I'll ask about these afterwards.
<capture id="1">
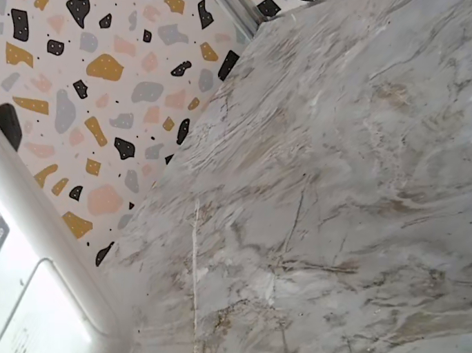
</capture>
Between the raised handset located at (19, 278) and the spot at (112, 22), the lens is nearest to the raised handset located at (19, 278).
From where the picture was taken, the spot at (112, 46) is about 30.8 inches away.
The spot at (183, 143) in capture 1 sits 30.6 inches from the camera.
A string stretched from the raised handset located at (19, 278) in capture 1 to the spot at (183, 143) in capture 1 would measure 25.6 inches.
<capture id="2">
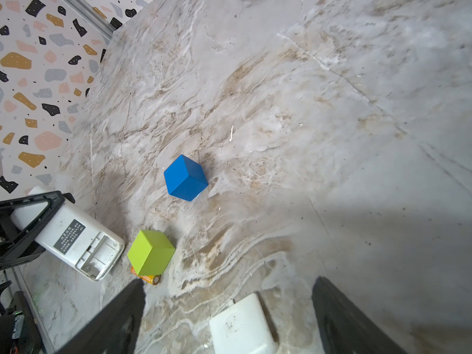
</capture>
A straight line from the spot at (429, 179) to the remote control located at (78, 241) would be 13.1 inches long.
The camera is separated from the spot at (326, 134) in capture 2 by 6.3 inches.
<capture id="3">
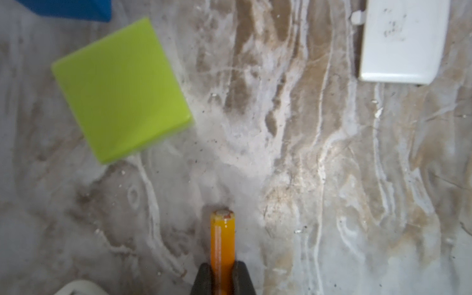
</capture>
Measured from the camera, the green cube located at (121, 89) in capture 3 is 2.3 inches away.
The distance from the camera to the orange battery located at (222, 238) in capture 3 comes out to 3.4 inches.
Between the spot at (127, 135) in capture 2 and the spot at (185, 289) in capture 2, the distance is 11.2 inches.
